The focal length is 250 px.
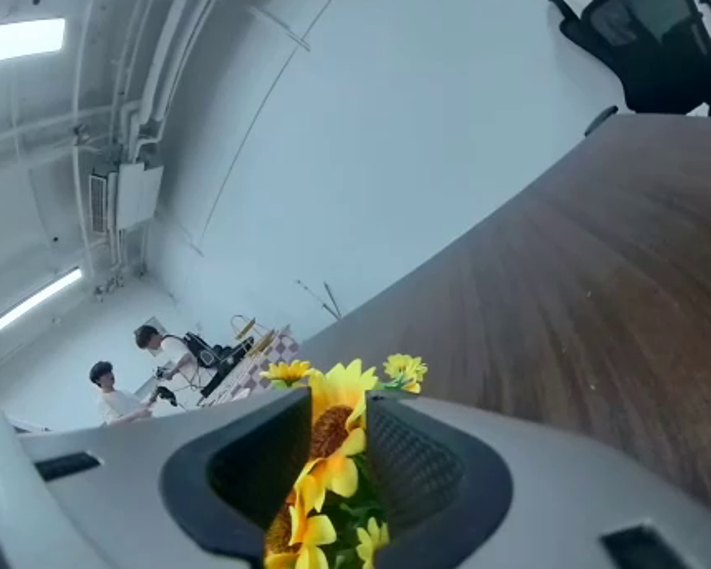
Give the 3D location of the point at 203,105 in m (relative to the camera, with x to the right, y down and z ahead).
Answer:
(-1.288, -1.509, 1.610)

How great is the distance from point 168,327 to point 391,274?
365.3 cm

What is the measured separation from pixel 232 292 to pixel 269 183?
5.069 feet

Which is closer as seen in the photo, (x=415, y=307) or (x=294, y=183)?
(x=415, y=307)

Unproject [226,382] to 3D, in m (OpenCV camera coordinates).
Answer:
(-0.944, 0.738, 1.676)

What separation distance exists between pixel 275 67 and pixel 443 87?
1.120 metres

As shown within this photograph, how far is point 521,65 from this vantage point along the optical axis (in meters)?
0.893

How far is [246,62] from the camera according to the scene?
4.343 feet

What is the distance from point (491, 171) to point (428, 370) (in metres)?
1.397

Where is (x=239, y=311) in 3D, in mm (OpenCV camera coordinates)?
(-1450, 348, 2964)

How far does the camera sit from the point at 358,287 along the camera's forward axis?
2104 mm

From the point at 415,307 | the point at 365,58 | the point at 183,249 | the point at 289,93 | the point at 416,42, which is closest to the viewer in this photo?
the point at 415,307

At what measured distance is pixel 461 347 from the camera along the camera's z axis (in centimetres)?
30.8

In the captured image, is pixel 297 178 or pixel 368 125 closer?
pixel 368 125

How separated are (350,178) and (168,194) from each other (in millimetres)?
2259

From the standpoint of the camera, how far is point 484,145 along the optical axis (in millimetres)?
1207

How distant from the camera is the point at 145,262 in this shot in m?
3.297

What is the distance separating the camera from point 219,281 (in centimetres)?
279.2

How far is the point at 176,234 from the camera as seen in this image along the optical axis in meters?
2.648

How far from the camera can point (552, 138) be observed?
1.038 m

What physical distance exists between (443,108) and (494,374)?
1459 mm

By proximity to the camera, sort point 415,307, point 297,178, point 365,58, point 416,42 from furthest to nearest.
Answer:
point 297,178 → point 365,58 → point 416,42 → point 415,307

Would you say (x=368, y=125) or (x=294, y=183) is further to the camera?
(x=294, y=183)
